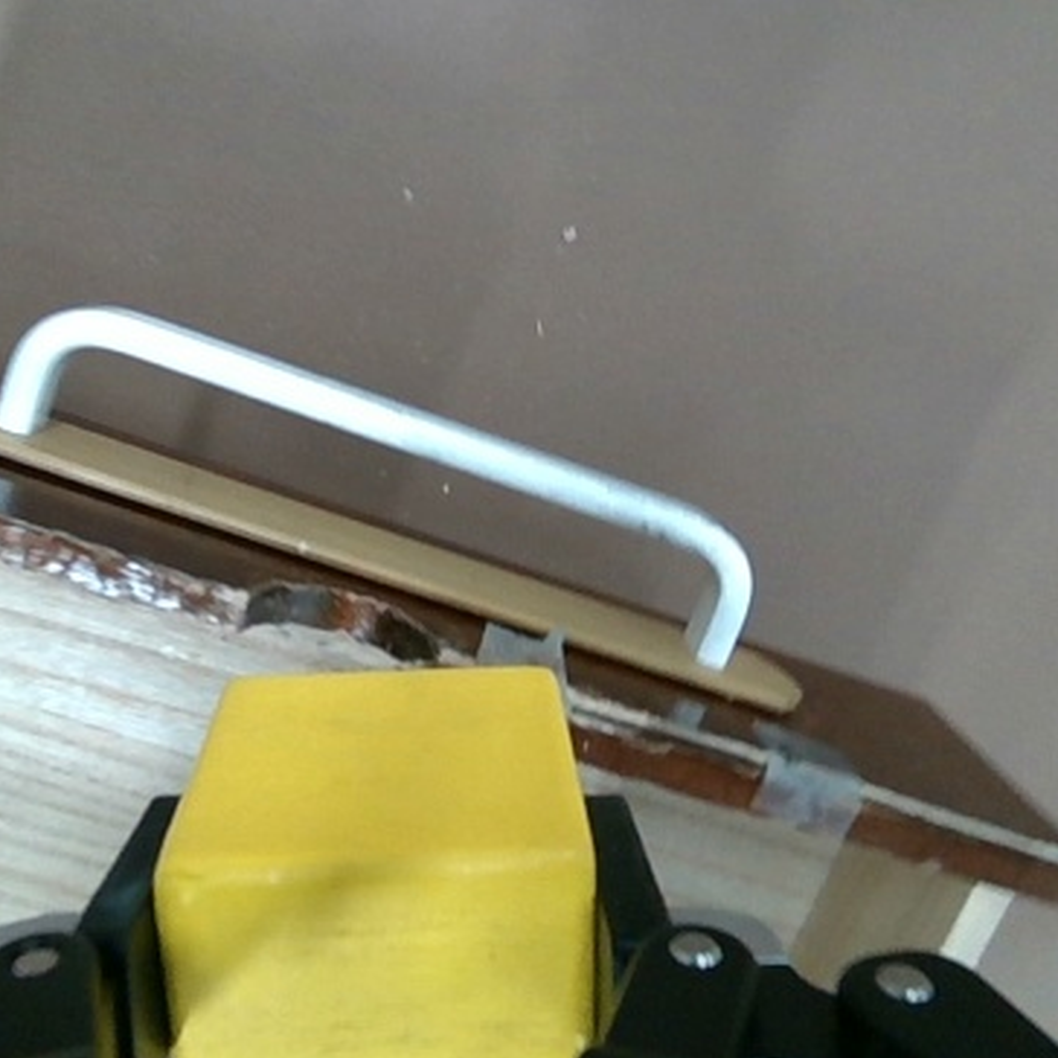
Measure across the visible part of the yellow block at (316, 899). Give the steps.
Actual size ≈ 5.0 cm
Opposite edges: (155, 899), (591, 899)
Size in pixels = 591 − 155 = 436 px
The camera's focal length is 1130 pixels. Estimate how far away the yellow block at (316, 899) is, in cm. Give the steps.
Distance = focal length × actual size / size in pixels = 1130 × 5.0 / 436 = 13.0 cm
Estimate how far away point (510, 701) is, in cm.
16.2
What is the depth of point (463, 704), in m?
0.16
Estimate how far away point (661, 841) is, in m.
0.30
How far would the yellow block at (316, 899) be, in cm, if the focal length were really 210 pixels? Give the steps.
Distance = focal length × actual size / size in pixels = 210 × 5.0 / 436 = 2.4 cm
